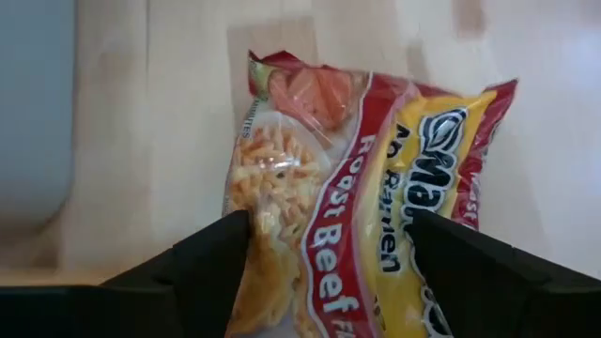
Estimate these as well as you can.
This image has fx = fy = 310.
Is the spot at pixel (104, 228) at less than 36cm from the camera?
yes
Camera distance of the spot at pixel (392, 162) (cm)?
about 10.5cm
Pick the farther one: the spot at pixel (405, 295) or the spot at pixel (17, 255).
the spot at pixel (17, 255)
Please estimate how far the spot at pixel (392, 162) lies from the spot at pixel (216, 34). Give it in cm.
about 11.3cm
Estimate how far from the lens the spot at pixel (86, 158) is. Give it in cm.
about 15.0cm
